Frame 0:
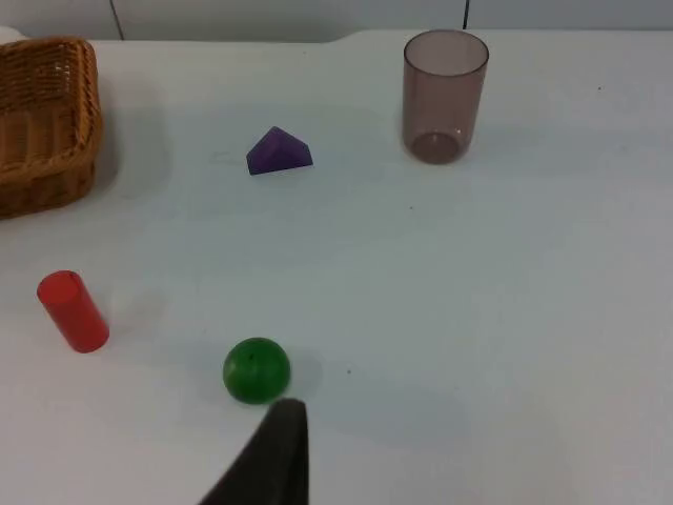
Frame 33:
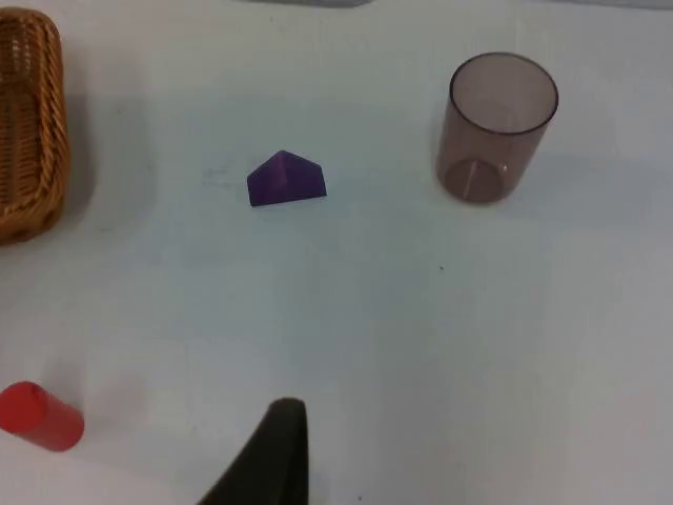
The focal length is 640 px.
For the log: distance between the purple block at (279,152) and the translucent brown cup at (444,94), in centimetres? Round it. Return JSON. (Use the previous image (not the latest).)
{"answer_cm": 15}
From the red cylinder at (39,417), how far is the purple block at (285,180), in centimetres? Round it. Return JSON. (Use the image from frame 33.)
{"answer_cm": 22}
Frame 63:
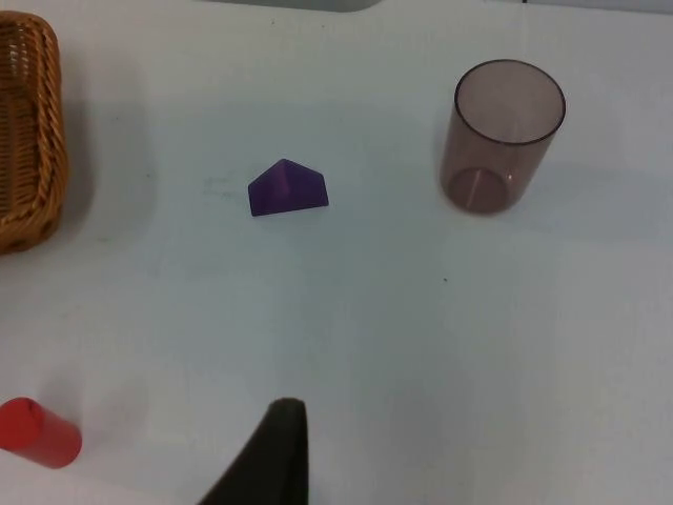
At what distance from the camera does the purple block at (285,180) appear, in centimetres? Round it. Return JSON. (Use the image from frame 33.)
{"answer_cm": 47}
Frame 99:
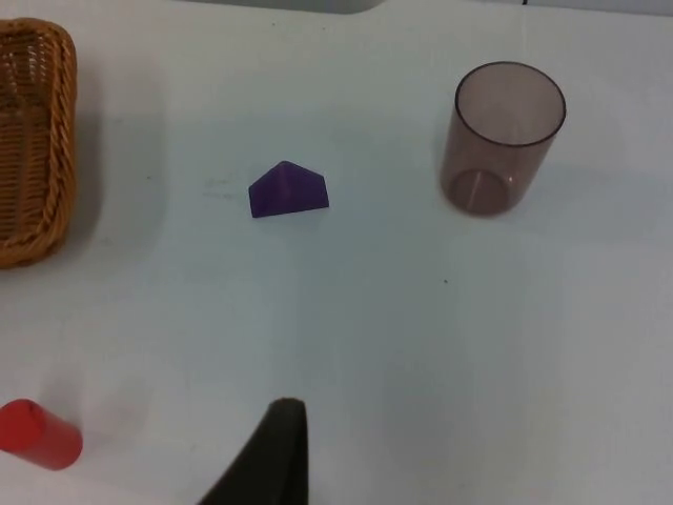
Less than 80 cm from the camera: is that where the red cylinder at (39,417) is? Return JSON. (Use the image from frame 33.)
{"answer": true}
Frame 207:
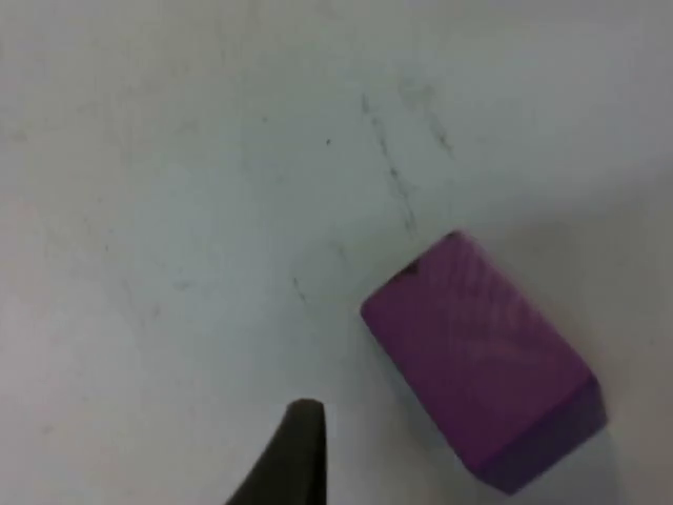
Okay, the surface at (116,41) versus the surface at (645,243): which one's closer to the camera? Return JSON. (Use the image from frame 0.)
{"answer": "surface at (645,243)"}
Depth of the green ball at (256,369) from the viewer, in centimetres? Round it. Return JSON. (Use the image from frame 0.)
{"answer_cm": 41}
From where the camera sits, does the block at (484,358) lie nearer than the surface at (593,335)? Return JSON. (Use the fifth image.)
{"answer": true}
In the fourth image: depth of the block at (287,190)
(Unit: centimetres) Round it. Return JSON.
{"answer_cm": 46}
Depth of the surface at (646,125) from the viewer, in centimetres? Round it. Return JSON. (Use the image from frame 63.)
{"answer_cm": 52}
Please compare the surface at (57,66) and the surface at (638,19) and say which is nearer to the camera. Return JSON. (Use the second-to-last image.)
{"answer": "surface at (57,66)"}
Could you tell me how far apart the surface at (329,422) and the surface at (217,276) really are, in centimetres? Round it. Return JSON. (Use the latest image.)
{"answer_cm": 4}
